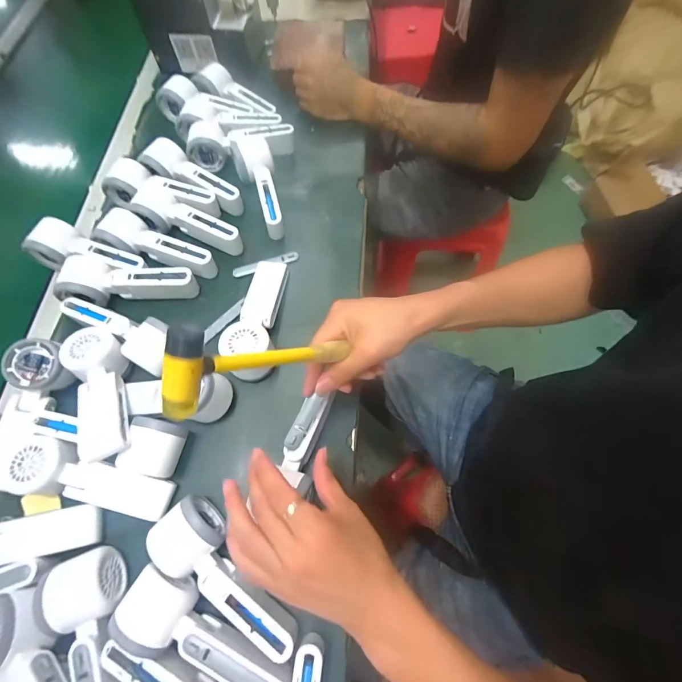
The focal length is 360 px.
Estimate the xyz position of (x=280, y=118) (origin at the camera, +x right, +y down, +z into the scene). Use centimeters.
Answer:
(-9.8, -35.9, 58.4)

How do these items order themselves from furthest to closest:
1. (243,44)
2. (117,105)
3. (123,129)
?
(117,105), (123,129), (243,44)

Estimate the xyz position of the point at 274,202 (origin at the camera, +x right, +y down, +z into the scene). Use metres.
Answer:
(-0.094, -0.196, 0.513)

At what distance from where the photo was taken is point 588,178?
1.51m

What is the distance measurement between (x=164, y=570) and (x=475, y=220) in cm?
79.7

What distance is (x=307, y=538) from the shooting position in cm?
27.4

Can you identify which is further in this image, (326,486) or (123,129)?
(123,129)

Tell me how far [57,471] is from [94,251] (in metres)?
0.28

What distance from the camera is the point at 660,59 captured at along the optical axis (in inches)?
49.97

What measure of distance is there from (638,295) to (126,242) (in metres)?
0.60

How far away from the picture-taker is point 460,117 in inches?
21.80

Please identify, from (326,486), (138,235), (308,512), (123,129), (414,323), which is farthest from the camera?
(123,129)

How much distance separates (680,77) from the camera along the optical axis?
1258 mm

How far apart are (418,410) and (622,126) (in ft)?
5.12

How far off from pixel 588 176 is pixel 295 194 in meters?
1.52

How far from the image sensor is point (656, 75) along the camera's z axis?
4.213 ft

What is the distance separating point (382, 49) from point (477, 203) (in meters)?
0.95

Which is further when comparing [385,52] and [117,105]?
[117,105]

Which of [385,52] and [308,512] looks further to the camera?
[385,52]

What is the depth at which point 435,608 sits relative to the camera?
480 millimetres

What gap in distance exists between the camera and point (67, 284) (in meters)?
0.44

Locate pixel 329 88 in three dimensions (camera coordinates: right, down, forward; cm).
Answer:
(-1.9, -40.8, 58.5)

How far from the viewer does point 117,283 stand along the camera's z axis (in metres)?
0.46
